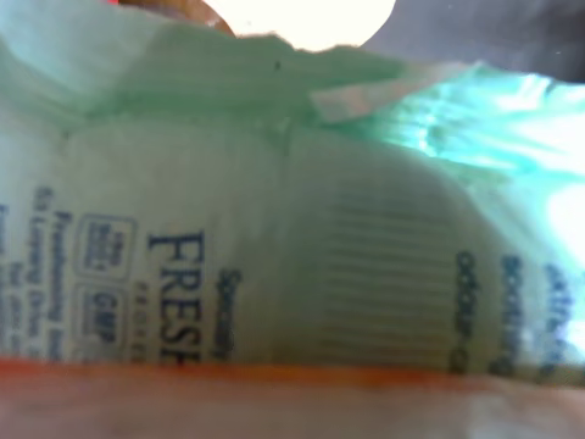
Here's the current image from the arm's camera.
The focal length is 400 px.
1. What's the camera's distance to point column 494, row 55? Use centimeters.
Approximately 13.3cm
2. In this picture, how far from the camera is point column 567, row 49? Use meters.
Approximately 0.128m
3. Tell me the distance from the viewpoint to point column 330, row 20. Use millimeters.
Approximately 110mm
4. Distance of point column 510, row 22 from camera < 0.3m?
Yes
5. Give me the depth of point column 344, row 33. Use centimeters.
Approximately 11.3cm
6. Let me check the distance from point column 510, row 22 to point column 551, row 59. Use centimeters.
Approximately 1.9cm
